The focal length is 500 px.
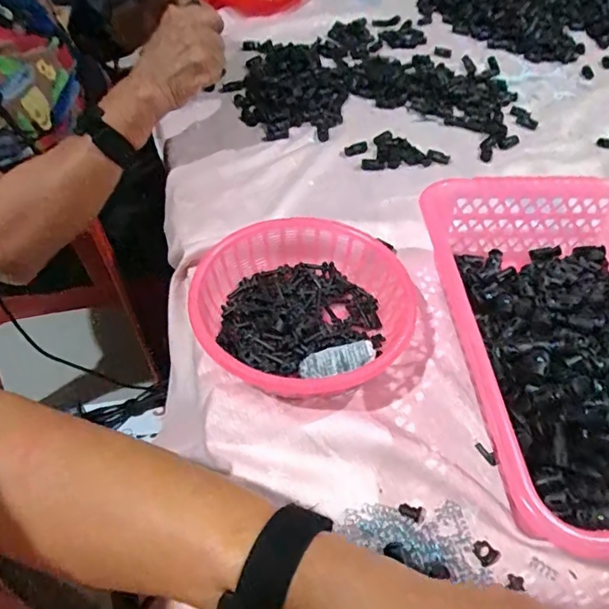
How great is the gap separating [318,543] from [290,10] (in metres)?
0.875

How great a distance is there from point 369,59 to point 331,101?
14.9 centimetres

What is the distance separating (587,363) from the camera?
33.2 cm

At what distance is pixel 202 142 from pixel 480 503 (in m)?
0.479

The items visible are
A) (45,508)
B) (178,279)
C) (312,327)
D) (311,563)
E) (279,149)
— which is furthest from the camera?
(279,149)

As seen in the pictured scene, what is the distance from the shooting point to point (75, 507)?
0.238 m

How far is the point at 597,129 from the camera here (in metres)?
0.643

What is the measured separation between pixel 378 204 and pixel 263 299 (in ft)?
0.626

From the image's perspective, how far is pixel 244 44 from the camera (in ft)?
2.463

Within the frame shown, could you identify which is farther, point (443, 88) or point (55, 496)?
point (443, 88)

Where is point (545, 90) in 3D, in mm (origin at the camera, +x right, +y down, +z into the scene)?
(346, -308, 719)

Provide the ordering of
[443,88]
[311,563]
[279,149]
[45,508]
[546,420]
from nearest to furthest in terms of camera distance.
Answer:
1. [311,563]
2. [45,508]
3. [546,420]
4. [279,149]
5. [443,88]

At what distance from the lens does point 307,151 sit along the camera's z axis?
592 millimetres

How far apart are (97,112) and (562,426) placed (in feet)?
1.568

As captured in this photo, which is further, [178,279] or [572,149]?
[572,149]

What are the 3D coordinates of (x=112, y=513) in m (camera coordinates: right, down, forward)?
(-0.091, 0.099, 0.237)

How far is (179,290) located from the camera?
1.526 ft

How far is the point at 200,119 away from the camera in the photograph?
63.0 cm

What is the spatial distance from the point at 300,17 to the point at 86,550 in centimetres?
84.1

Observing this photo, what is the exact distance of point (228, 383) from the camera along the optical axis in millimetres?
382

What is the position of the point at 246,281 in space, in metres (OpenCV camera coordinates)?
(-0.051, -0.020, 0.442)

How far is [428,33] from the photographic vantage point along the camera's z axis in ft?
2.718

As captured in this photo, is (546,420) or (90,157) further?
(90,157)
